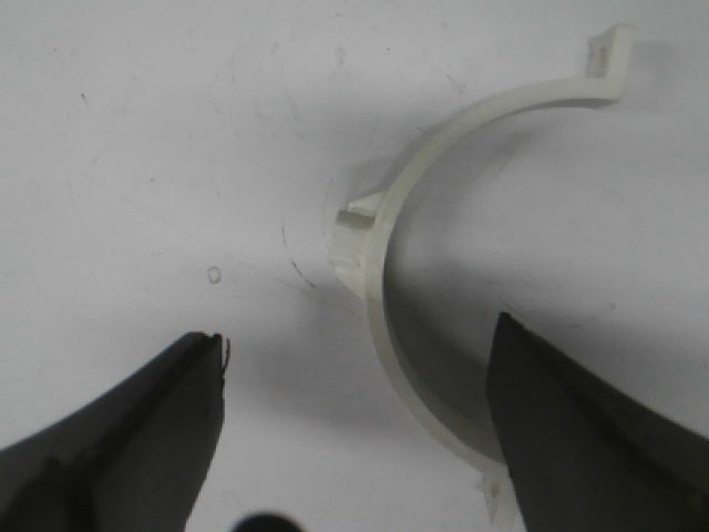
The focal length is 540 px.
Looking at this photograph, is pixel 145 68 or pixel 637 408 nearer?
pixel 637 408

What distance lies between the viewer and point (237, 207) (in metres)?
0.180

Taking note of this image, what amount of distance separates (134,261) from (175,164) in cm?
3.6

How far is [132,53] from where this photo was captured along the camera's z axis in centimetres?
17.8

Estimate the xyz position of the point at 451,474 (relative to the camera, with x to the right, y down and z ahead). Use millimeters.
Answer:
(32, 79, 184)

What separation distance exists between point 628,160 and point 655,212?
0.060ft

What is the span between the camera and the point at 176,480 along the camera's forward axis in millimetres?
92

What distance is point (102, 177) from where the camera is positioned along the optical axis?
7.21 inches

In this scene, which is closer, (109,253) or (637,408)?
(637,408)

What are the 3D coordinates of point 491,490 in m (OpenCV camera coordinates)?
(0.045, 0.083, 0.183)

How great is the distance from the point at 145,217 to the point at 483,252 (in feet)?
0.370

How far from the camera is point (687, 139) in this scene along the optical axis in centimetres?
16.7

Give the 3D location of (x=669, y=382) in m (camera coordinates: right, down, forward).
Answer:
(0.100, 0.045, 0.175)

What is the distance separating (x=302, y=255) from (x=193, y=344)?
0.075 m

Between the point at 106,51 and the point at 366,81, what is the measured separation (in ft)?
0.280

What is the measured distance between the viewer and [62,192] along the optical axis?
18.5 cm

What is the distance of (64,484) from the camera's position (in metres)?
0.062

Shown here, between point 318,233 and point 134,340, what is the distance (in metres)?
0.074

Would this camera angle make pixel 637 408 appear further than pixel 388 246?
No

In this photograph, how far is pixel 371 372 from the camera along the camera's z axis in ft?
0.599

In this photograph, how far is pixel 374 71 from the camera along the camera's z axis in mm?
172
